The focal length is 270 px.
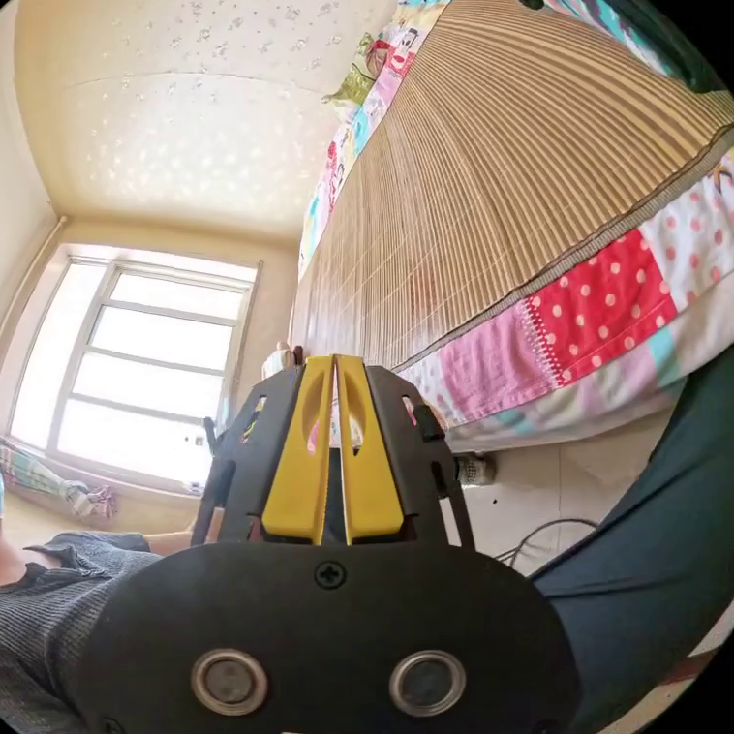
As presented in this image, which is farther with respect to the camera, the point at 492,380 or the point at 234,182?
the point at 234,182

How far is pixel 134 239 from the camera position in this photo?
1.780 m

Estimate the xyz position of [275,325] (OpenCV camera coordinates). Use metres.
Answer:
(-0.770, -0.350, 2.181)

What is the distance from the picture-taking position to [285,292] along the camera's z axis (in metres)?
2.297

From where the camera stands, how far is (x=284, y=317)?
223.5 centimetres

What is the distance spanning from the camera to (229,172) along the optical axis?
1.558 m

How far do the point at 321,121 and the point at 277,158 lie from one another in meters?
0.439

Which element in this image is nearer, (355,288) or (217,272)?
(355,288)

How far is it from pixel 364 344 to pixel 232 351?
6.079 ft

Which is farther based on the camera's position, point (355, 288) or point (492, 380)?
point (355, 288)

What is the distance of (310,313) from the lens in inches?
46.67

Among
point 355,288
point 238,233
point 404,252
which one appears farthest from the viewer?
point 238,233

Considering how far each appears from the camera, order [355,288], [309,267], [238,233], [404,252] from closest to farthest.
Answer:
[404,252] < [355,288] < [309,267] < [238,233]

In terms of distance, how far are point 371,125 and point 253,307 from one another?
68.98 inches

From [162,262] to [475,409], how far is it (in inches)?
113.13

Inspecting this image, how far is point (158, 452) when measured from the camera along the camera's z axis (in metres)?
1.637

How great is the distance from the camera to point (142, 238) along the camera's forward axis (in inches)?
71.79

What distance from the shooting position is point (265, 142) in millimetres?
1364

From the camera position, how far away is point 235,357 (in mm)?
1998

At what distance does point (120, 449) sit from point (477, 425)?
8.008ft

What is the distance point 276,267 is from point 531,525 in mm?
2569

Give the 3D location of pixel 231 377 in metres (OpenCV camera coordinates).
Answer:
(-1.056, 0.082, 1.946)

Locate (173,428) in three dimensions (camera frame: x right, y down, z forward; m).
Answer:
(-1.505, 0.495, 1.746)
